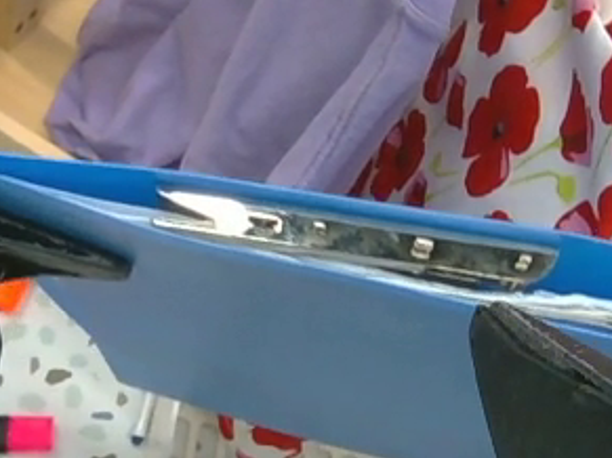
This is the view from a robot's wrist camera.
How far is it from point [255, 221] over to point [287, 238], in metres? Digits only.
0.010
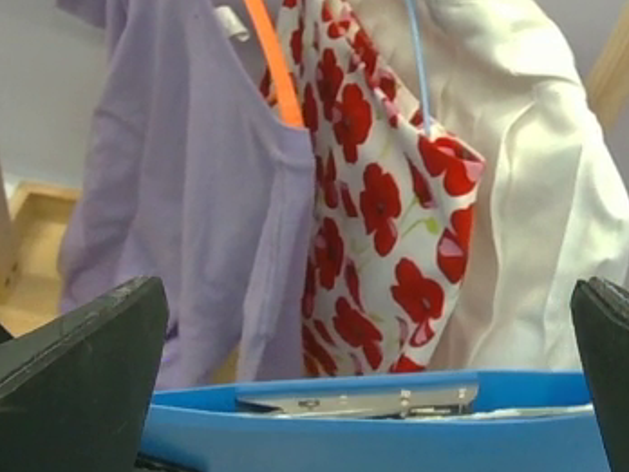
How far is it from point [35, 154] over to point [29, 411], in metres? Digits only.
0.926
